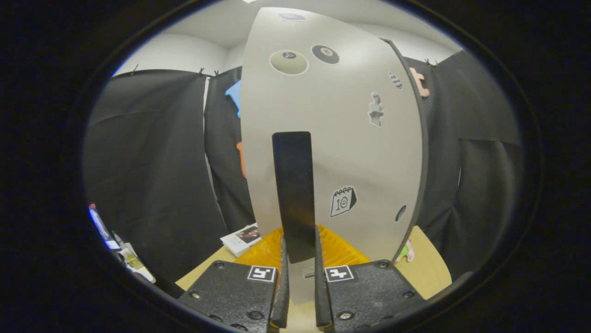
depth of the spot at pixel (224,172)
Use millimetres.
859 millimetres

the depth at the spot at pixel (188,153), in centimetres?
76.8 centimetres

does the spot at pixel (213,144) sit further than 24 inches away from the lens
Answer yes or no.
Yes

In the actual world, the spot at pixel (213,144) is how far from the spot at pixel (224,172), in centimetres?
22.3 centimetres

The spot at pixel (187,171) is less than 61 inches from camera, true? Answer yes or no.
Yes

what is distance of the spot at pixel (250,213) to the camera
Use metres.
0.888 metres

